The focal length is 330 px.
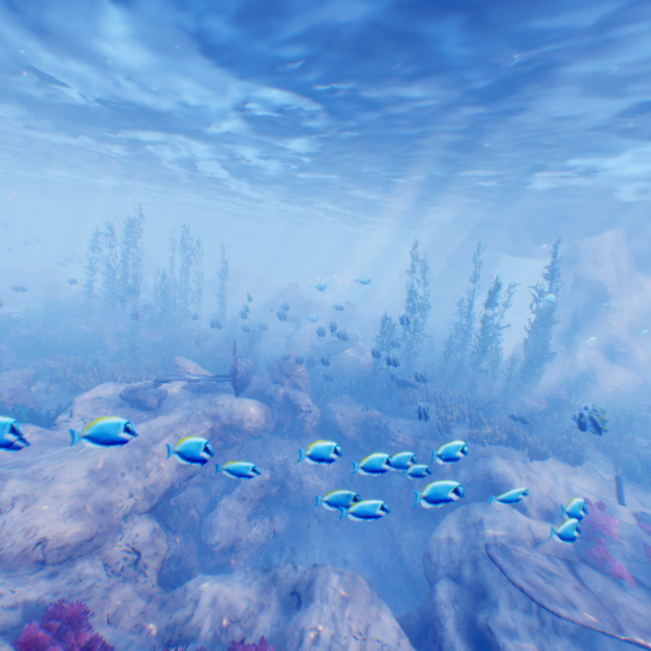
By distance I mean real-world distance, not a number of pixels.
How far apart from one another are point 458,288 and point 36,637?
127ft

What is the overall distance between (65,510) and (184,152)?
838 inches

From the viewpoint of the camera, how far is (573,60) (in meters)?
9.44

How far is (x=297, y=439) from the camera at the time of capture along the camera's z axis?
14644 millimetres

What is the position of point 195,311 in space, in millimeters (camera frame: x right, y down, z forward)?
(-14059, -1519, 35948)

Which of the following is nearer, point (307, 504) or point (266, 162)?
point (307, 504)

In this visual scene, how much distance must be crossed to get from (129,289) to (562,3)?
2115 cm

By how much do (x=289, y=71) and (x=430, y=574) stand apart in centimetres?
1592

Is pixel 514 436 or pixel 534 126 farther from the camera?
pixel 534 126

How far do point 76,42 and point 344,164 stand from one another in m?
13.5

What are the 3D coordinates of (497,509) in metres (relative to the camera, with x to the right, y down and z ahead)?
(4.84, 5.17, 9.51)

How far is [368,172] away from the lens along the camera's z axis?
21.6m

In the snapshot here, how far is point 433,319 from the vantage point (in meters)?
37.8

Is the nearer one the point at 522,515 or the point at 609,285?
the point at 522,515

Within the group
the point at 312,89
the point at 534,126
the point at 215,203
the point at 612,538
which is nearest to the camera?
the point at 612,538

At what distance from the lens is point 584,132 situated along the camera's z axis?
13.4m

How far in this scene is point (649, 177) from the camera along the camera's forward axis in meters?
17.4

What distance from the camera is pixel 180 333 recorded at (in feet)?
65.8

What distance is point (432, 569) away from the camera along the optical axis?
8.79m

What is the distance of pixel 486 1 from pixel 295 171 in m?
16.7

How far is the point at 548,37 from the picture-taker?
868cm

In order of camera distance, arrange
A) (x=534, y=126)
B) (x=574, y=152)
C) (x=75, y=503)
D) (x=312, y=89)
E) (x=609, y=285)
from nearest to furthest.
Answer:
(x=75, y=503) → (x=312, y=89) → (x=534, y=126) → (x=574, y=152) → (x=609, y=285)

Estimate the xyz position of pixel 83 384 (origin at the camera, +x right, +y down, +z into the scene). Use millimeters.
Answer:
(-10078, 2460, 13839)
